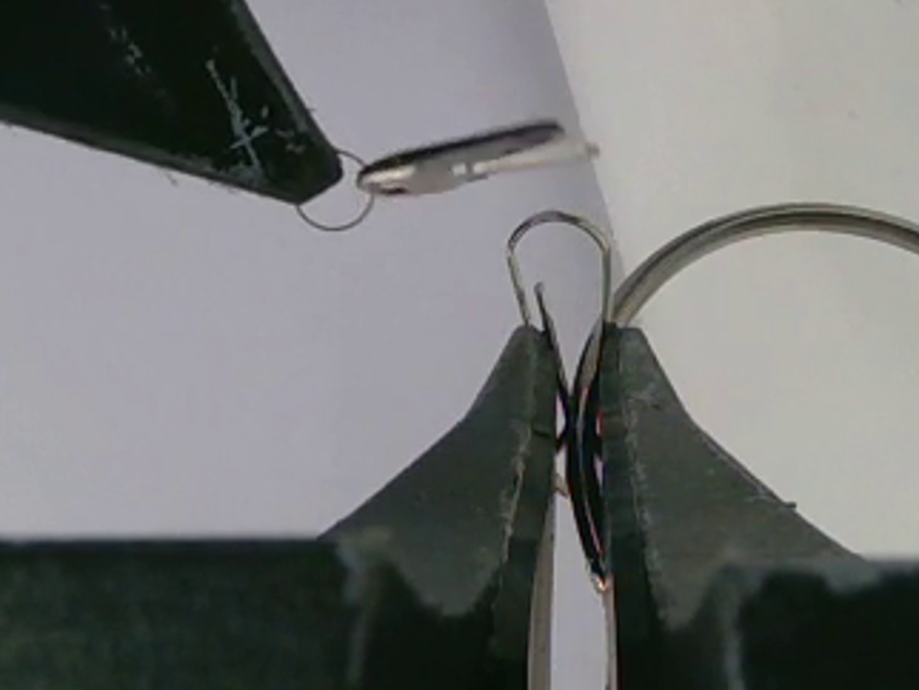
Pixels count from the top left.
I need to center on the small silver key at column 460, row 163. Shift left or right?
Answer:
left
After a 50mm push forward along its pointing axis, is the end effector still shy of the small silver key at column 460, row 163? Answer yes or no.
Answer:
yes
